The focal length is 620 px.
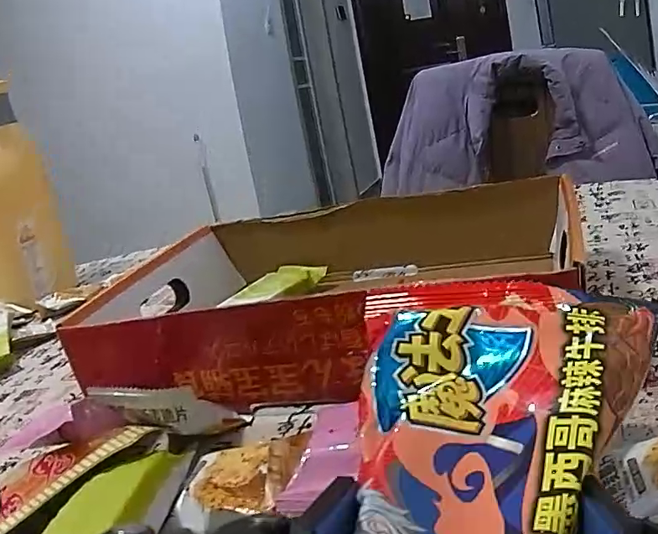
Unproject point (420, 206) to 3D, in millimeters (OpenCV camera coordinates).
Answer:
(74, -50, 512)

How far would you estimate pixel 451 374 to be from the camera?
158mm

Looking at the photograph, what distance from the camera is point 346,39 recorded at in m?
4.591

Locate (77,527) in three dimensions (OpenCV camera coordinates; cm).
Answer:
(-10.1, 9.4, 21.1)

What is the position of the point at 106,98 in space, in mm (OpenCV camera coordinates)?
(-1194, -889, 3058)

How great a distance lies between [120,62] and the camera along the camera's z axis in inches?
117.19

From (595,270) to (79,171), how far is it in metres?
3.250

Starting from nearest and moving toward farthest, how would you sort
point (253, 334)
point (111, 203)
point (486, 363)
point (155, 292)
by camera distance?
point (486, 363) → point (253, 334) → point (155, 292) → point (111, 203)

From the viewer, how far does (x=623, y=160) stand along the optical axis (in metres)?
1.152

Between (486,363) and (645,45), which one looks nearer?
(486,363)

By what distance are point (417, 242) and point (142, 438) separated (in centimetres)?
30.2

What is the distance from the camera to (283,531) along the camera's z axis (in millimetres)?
99

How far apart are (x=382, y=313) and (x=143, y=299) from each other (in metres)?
0.326

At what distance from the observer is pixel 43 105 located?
3.174 m

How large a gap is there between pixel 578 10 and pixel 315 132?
180.2cm

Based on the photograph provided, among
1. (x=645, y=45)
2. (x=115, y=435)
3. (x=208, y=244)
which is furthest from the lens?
(x=645, y=45)

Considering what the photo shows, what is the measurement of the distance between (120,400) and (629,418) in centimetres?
25.2

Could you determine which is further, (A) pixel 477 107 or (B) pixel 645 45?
(B) pixel 645 45

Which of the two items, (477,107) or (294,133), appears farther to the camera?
(294,133)

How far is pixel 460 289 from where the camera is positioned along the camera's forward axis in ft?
0.600

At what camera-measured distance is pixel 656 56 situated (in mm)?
2603

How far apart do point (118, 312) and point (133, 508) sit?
0.230 meters

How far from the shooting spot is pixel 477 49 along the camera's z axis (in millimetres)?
4548
